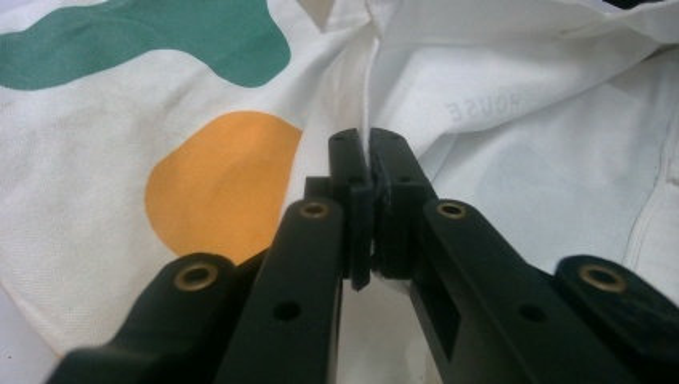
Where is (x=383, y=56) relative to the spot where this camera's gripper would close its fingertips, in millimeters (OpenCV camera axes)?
(17, -61, 61)

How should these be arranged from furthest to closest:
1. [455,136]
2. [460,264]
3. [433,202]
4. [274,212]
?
[455,136] → [274,212] → [433,202] → [460,264]

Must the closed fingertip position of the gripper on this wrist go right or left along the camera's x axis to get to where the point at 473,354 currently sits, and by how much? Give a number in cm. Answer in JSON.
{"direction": "right", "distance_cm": 1.7}

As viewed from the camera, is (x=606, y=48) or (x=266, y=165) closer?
(x=266, y=165)

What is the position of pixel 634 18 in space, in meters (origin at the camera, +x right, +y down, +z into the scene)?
(0.172, -0.101, 0.201)

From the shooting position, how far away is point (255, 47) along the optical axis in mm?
209

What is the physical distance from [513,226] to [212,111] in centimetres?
17.4

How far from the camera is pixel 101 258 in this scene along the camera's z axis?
0.511 feet

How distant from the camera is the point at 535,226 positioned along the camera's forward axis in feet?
0.62

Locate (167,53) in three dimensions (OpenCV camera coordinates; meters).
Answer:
(-0.096, -0.078, 0.193)

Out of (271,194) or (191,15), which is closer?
(271,194)

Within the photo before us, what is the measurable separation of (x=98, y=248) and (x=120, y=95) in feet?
0.27

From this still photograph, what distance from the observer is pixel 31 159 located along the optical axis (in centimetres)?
16.8

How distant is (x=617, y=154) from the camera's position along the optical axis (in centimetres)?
21.4

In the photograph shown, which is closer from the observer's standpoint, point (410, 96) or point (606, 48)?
point (410, 96)

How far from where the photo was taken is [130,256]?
0.513 feet

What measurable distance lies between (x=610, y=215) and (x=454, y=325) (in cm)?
18.5

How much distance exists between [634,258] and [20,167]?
0.32 m

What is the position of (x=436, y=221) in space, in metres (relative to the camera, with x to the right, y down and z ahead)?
(0.021, 0.006, 0.074)

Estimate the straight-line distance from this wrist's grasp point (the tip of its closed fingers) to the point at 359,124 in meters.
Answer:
0.02

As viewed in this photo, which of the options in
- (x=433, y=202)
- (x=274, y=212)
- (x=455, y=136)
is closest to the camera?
(x=433, y=202)

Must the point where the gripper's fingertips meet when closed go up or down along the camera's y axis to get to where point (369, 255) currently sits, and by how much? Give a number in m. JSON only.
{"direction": "down", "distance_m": 0.021}

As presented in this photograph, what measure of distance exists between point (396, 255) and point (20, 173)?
187 mm

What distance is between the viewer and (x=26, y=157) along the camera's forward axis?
16.8 centimetres

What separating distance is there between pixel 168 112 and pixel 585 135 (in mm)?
247

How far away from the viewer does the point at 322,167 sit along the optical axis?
0.15 metres

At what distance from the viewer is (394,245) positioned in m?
0.09
